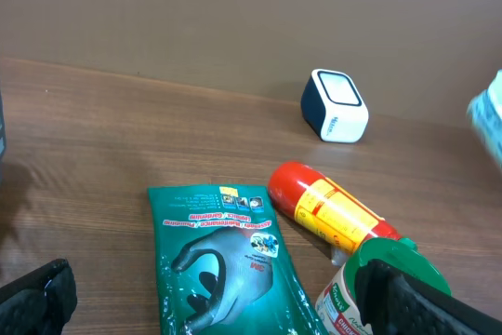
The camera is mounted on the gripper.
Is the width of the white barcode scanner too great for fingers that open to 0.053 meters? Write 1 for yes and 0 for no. 1
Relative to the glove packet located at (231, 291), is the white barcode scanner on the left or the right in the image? Right
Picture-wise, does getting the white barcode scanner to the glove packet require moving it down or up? Down
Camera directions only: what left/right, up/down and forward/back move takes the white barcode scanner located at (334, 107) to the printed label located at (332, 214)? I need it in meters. Left by 0.081 meters, down by 0.148 meters and back by 0.210 meters
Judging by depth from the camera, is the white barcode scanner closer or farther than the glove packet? Farther
